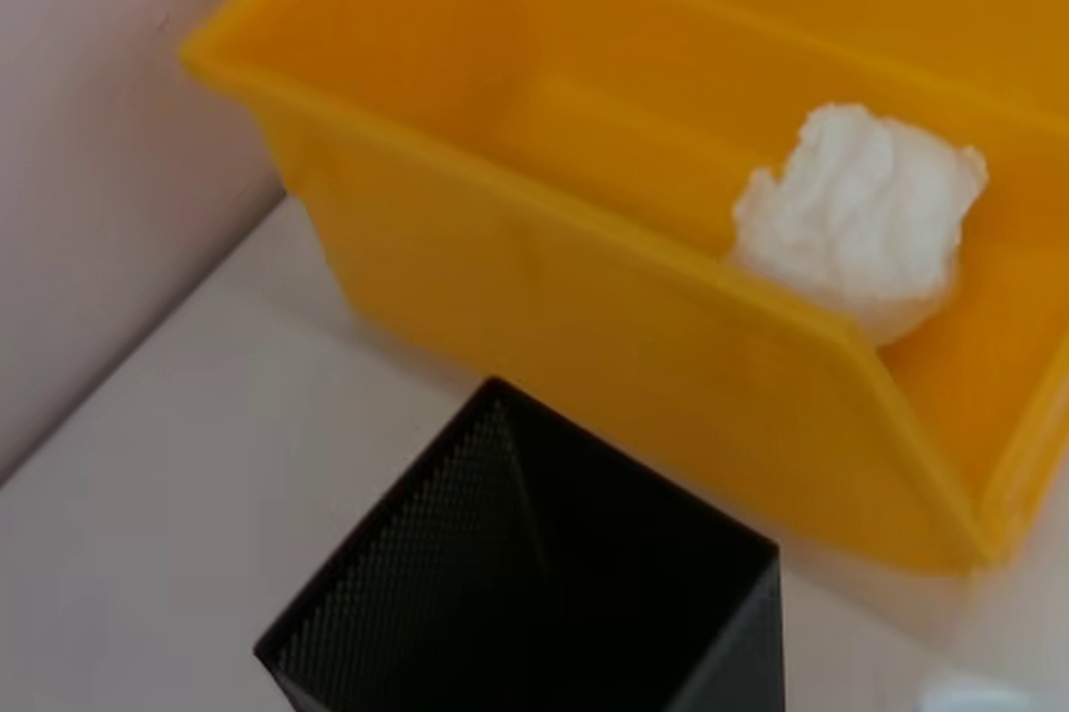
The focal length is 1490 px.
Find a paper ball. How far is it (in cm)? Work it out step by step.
Location: (859, 223)
Edges: (783, 167), (956, 264)
Span in the image = √((956 − 783)² + (264 − 167)²) = 198 px
Actual span ≈ 5.2 cm
Depth = focal length × actual span / span in the image = 1490 × 5.2 / 198 = 39.1 cm
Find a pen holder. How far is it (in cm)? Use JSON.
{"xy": [554, 642], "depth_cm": 36.2}
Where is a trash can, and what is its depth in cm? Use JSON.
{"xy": [593, 55], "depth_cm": 47.4}
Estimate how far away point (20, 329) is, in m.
0.418
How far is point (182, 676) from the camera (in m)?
0.381
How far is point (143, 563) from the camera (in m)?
0.403
